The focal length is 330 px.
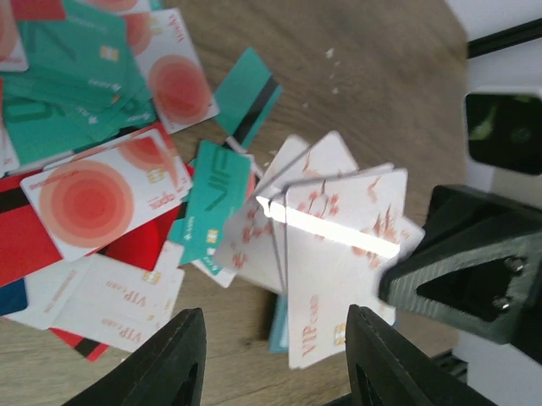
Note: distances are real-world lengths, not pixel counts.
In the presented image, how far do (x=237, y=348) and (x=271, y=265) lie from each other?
0.665 ft

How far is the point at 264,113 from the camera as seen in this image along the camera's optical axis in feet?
1.062

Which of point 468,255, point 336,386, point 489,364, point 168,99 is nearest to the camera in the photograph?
point 468,255

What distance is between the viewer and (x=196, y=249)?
0.266 metres

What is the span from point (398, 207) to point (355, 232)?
23 millimetres

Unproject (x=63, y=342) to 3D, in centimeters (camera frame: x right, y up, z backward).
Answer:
(-13.1, -8.5, -20.4)

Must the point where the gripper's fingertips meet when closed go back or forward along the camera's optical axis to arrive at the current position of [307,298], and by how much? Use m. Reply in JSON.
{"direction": "forward", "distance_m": 0.041}

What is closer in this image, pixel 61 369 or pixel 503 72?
pixel 61 369

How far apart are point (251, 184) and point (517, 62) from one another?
78.3 cm

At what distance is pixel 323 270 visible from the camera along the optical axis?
135mm

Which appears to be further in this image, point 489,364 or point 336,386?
point 489,364

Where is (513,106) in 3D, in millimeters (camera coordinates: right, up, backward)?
(114, 48, -156)

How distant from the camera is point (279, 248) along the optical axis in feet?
0.409

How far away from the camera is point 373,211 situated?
136 mm

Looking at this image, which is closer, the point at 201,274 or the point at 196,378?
the point at 196,378

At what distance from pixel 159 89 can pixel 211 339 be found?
20.5 cm

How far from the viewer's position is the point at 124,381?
0.057 meters

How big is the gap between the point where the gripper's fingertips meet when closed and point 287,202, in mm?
44

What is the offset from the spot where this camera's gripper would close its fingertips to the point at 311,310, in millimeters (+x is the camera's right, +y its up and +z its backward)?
(15, -9, -44)

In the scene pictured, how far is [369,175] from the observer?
0.130 metres

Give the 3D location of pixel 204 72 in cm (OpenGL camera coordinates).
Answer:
(-5.9, 11.2, -27.7)

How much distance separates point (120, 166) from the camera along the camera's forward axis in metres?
0.222

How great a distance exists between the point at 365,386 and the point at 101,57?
236 mm

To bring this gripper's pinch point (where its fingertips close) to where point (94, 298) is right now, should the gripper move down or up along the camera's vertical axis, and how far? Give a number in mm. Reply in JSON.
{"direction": "down", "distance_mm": 25}

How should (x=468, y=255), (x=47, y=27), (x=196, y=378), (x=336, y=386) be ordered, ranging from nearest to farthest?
1. (x=196, y=378)
2. (x=468, y=255)
3. (x=47, y=27)
4. (x=336, y=386)

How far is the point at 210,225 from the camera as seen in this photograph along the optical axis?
275 millimetres

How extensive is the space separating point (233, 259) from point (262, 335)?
223 millimetres
